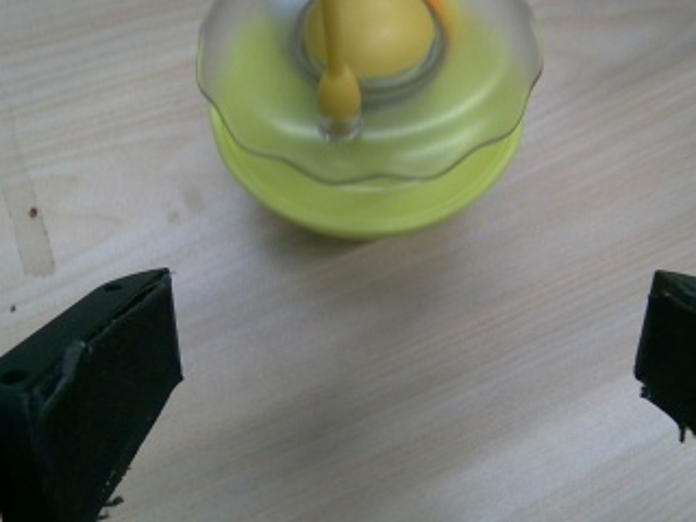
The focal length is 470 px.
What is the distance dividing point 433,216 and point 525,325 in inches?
2.30

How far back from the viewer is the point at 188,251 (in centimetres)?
15.8

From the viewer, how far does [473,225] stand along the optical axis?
0.530ft

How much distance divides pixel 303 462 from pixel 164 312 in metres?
0.075

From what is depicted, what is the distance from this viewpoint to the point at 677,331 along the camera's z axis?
7.8 cm

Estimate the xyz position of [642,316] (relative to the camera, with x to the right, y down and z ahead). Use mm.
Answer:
(98, 18, 153)

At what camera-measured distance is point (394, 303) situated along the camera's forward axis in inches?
6.03

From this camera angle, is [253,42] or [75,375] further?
[253,42]

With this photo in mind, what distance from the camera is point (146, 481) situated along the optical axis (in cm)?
13.6

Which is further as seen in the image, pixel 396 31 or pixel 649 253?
pixel 649 253

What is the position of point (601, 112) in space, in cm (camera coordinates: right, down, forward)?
(9.7, -5.7, 17.6)

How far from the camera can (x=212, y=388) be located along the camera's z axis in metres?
0.145

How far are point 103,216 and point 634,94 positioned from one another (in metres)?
0.201

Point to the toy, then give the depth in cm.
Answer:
(368,120), 10.8 cm

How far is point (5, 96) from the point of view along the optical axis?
0.175m

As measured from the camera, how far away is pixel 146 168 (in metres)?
0.167

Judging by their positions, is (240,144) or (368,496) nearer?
(240,144)

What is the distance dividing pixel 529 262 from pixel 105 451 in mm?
134
